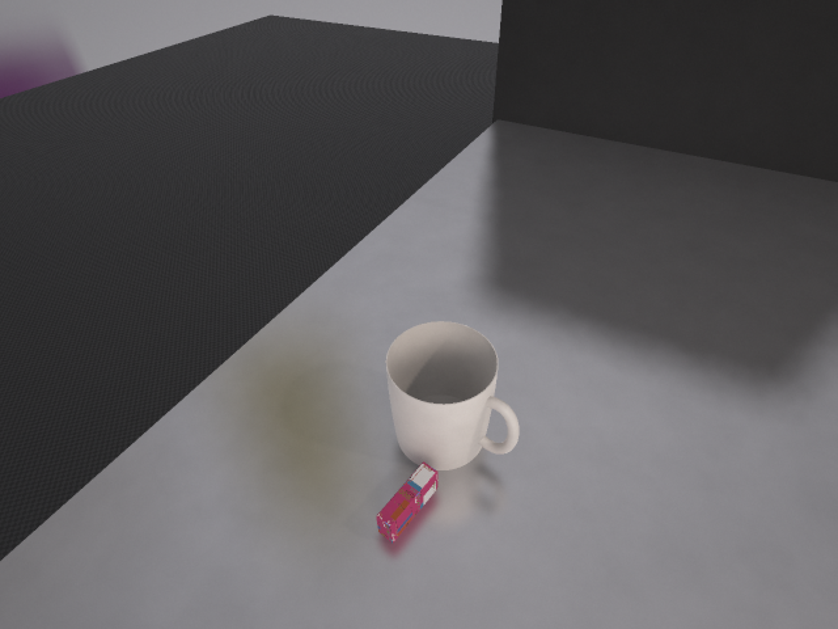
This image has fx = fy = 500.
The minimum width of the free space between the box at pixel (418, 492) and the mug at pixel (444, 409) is 0.9 cm.
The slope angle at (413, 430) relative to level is 88 degrees.
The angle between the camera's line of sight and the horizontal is 42 degrees.
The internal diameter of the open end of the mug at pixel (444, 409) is 9.6 cm.
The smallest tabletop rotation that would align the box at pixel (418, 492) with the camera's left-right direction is 52 degrees.
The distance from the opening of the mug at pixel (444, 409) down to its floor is 10.4 cm.
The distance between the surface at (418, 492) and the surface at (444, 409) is 8.1 cm.
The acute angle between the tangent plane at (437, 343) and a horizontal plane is 89 degrees.
